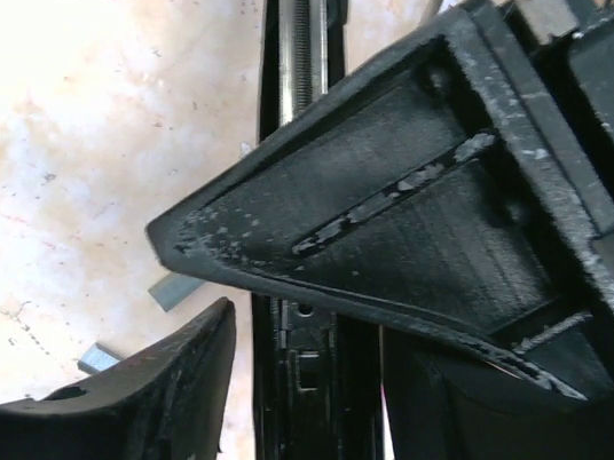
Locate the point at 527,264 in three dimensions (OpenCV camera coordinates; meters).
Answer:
(0.045, 0.007, 0.089)

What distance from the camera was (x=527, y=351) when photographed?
87 mm

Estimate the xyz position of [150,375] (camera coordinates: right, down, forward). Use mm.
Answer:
(-29, 27, 82)

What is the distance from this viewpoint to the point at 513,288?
0.294ft

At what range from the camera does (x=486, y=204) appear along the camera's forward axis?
0.091 metres

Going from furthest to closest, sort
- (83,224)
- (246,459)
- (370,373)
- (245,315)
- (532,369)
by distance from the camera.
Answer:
(246,459)
(245,315)
(83,224)
(370,373)
(532,369)

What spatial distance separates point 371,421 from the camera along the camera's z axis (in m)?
0.121

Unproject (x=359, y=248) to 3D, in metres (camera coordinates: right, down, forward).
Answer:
(0.011, 0.004, 0.096)

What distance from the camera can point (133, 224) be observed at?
21.2 cm

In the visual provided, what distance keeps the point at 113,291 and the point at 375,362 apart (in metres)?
0.144

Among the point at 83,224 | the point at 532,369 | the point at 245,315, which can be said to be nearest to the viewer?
the point at 532,369

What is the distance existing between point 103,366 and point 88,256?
57 mm

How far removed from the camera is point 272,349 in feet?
0.384

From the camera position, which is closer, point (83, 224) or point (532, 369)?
point (532, 369)

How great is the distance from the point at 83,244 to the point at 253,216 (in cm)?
13.6

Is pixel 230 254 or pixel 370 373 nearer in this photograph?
pixel 230 254

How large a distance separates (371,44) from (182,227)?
199 mm

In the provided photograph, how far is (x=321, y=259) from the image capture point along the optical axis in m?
0.098

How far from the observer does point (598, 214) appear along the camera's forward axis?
76mm

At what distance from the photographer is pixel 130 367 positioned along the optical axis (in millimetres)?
87

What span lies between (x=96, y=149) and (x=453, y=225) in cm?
16.4

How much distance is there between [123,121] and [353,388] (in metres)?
0.153

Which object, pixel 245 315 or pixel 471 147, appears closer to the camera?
pixel 471 147
